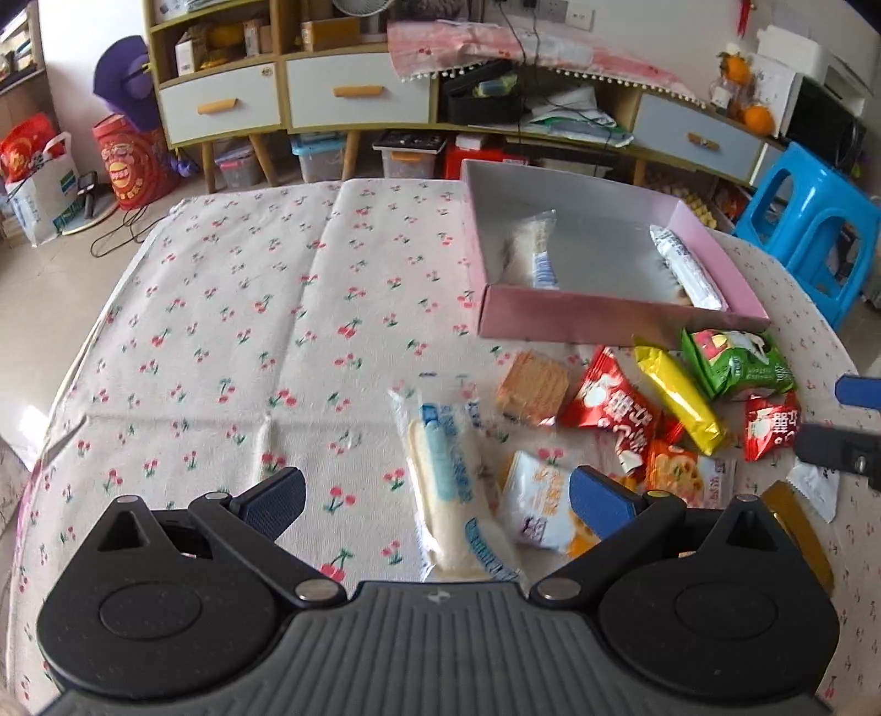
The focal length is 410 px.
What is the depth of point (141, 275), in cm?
30.7
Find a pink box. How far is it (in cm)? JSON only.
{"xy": [611, 323], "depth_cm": 26.1}
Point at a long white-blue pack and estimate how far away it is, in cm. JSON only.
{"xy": [457, 485], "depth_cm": 18.7}
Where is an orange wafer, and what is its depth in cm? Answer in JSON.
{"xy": [531, 389], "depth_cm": 22.5}
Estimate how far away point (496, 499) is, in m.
0.20
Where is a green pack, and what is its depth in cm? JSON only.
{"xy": [738, 363], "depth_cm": 22.5}
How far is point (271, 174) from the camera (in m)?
1.04
